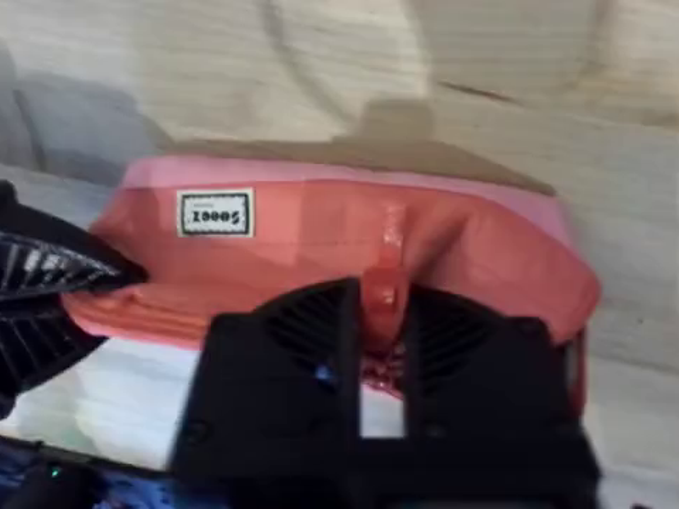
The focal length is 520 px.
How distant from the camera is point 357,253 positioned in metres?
0.212

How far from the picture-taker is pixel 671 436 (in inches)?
12.21

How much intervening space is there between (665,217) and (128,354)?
13.34 inches

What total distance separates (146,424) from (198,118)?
0.912ft

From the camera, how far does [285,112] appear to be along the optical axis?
236 mm

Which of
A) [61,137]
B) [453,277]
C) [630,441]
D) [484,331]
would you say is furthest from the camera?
[630,441]

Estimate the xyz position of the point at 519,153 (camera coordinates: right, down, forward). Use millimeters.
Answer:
(79, -45, 222)

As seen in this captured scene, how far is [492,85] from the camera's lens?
20.8 centimetres

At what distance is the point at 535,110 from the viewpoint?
0.689 feet

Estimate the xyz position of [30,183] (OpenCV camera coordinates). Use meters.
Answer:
(-0.168, -0.039, 0.293)

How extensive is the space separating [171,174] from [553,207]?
0.169 m

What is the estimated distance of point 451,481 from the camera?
96mm

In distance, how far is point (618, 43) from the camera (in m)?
0.188

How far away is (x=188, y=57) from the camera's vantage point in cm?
23.0

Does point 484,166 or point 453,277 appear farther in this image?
point 484,166

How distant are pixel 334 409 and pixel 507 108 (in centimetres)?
15.3

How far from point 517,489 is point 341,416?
0.039m

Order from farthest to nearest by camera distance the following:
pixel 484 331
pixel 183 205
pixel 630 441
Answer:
pixel 630 441 > pixel 183 205 > pixel 484 331

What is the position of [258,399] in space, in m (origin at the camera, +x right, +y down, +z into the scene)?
(-0.018, 0.033, 0.120)

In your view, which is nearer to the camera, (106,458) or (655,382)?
(655,382)

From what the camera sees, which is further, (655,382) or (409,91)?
(655,382)

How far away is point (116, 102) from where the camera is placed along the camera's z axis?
0.826 feet

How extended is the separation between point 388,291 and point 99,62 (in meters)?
0.174
